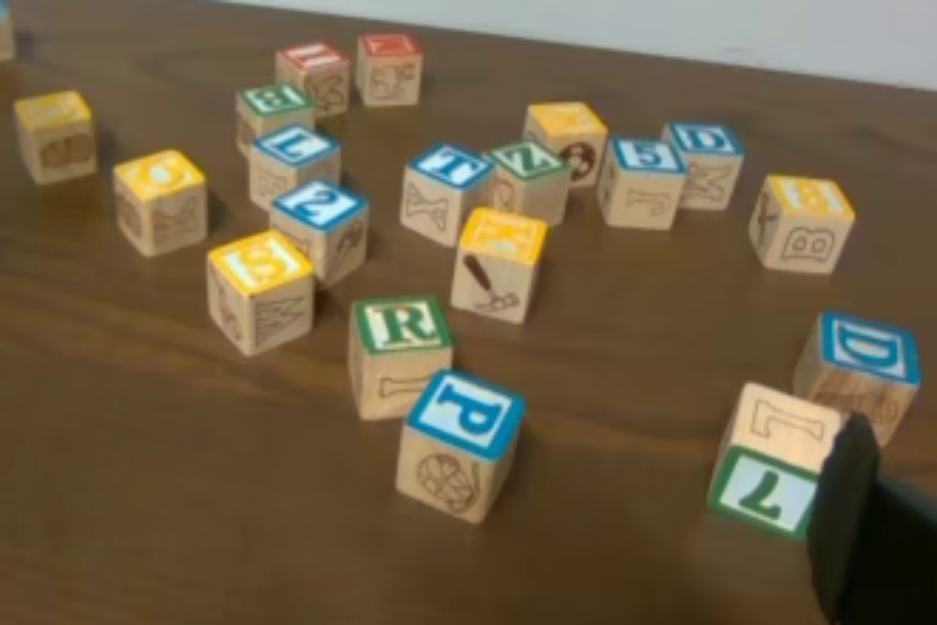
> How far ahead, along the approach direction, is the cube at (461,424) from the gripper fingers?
Along the tool axis, the cube at (461,424) sits beyond the tool tip by 15.7 cm.
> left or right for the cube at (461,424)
To bring the tool in line with the cube at (461,424), nudge it right.
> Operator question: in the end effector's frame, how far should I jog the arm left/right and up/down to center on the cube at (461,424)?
The in-plane displacement from the gripper axis to the cube at (461,424) amounts to 3.5 cm to the right and 9.7 cm down.
